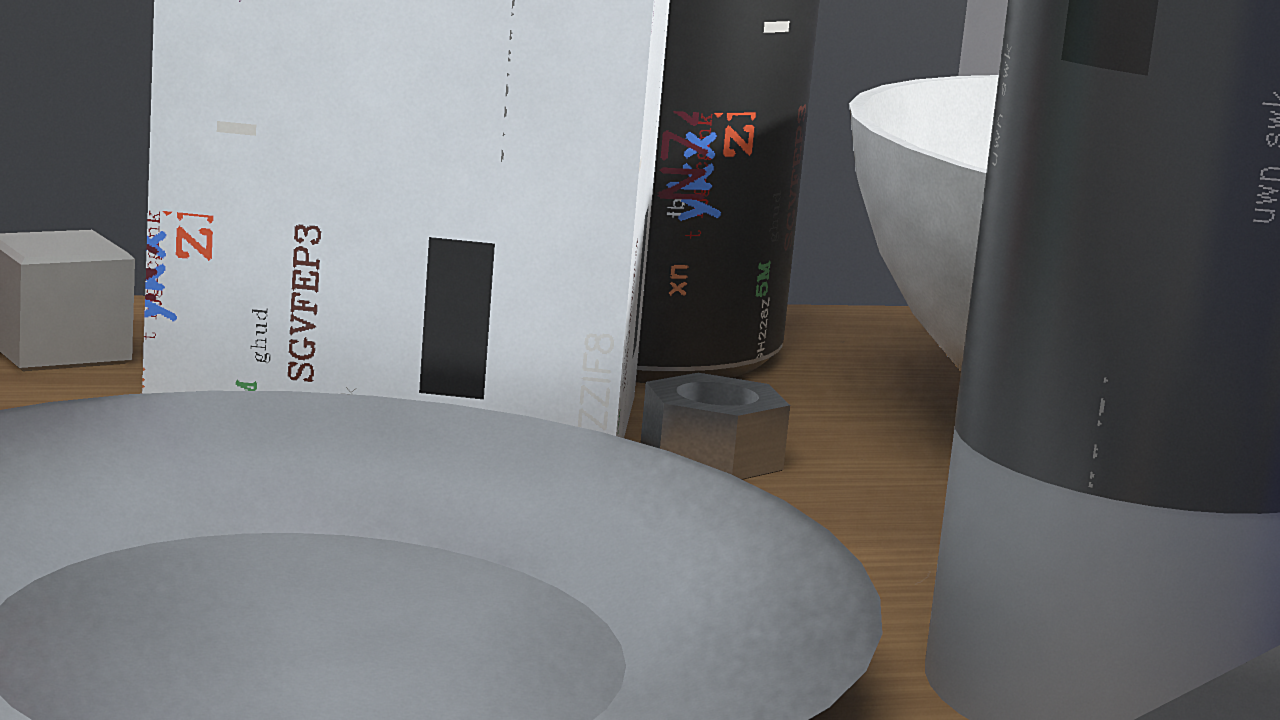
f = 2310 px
In this picture, how far from the camera is the nut at (718,422) (centimeters)? Roughly is fine. Leave out the unit.
44
Compute the norm of the vector from pixel (1001,354) to the nut at (718,422). Report lengths in centimeters. Roughly is fine. Leave out the unit.
12
How far away does the cube at (65,300) sit from the point where this was shot (centimeters)? Roughly is fine. Leave out the unit.
48
Not the pixel distance, the real one: how far is pixel (956,323) from the cube at (65,300) (centimeters)? Roughly is fine. Leave out the unit.
18
Identify whichever of pixel (44,65) and pixel (1044,149) lies farther from the camera.
pixel (44,65)
depth of pixel (1001,354)
Report lengths in centimeters. Roughly is fine. Leave out the unit.
33
Is it pixel (956,323) or pixel (98,552) that's farther from the camera?
pixel (956,323)
How far away from the viewer does pixel (331,512) sit (centimeters)? Roughly is fine. Leave out the unit.
39
